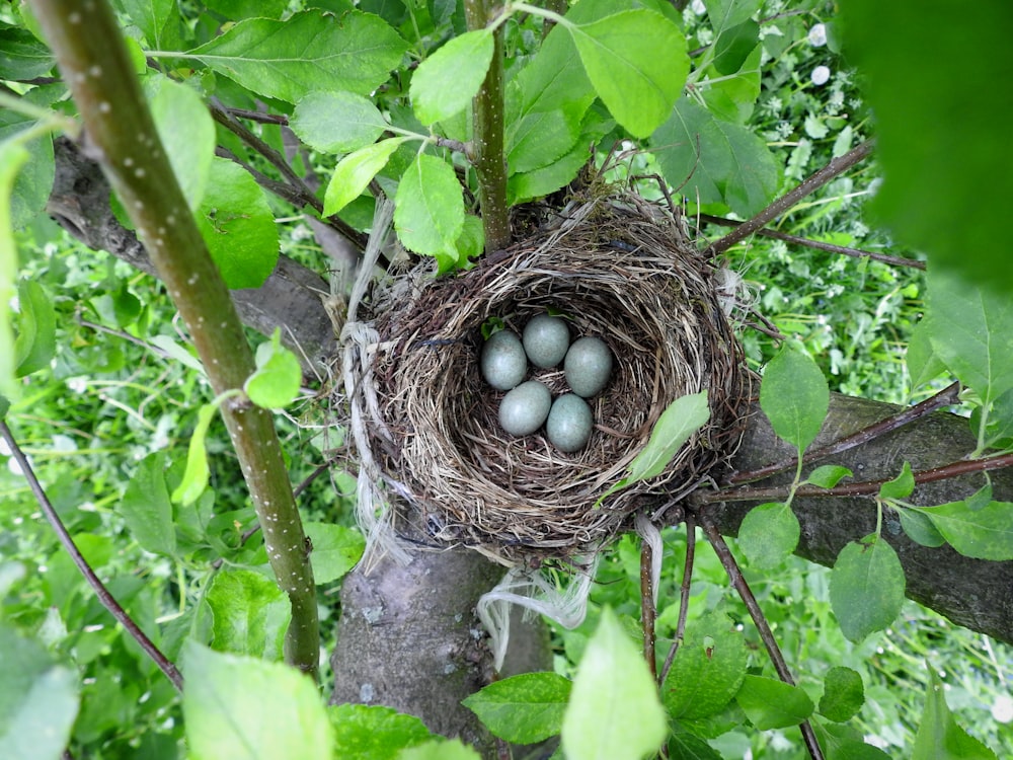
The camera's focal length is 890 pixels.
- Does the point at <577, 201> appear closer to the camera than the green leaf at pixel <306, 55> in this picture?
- No.
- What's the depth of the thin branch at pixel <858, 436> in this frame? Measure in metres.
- The estimated depth of the thin branch at pixel <858, 436> from the camera is 0.387 metres.
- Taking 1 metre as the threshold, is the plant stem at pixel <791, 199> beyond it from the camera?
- No.
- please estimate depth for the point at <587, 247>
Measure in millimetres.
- Measured from the camera, the point at <587, 247> is 510 millimetres away.
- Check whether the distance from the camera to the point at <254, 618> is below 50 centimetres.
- Yes.
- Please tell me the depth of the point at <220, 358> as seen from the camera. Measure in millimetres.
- The distance from the camera to the point at <220, 358> is 241 millimetres.
